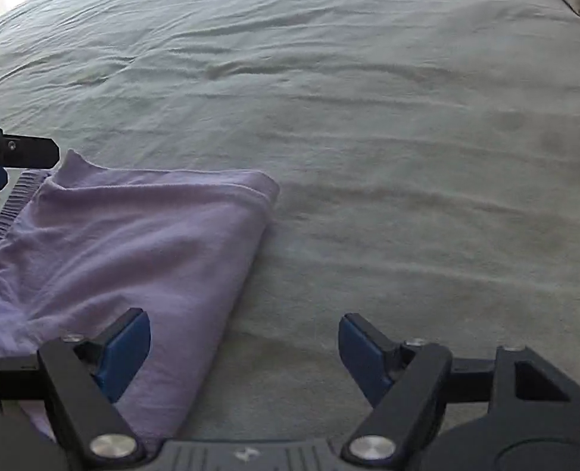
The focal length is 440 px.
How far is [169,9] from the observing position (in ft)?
2.240

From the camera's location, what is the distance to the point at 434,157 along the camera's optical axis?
294mm

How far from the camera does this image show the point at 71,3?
37.43 inches

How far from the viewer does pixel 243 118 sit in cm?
36.1

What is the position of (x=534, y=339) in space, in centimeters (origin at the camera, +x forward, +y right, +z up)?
(18.7, 11.9, -5.1)

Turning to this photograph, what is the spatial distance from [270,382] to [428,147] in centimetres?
20.0

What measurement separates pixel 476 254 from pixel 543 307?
0.162 feet

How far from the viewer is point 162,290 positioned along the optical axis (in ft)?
0.655

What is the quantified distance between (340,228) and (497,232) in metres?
0.094

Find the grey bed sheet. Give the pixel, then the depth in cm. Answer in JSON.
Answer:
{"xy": [418, 103], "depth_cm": 34.7}

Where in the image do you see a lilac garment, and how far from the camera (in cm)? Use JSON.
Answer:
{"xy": [133, 258], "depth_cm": 21.0}

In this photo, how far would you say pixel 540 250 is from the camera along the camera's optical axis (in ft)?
0.741

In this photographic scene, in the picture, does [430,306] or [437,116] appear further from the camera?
[437,116]

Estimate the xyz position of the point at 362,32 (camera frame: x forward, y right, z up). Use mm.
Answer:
(471, 88, 233)

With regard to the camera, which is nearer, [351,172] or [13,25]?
[351,172]

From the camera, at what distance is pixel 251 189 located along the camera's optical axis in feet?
0.827

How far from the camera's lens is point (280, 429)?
17.6cm

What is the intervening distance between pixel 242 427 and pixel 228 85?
32.8 centimetres

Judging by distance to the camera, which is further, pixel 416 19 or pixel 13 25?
pixel 13 25
